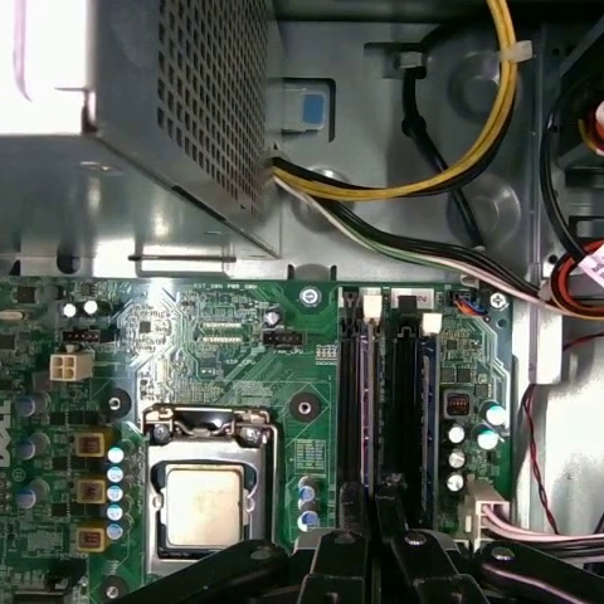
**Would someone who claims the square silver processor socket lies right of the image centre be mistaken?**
yes

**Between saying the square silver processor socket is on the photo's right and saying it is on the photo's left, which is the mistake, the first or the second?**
the first

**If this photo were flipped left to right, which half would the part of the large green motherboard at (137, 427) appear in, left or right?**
right

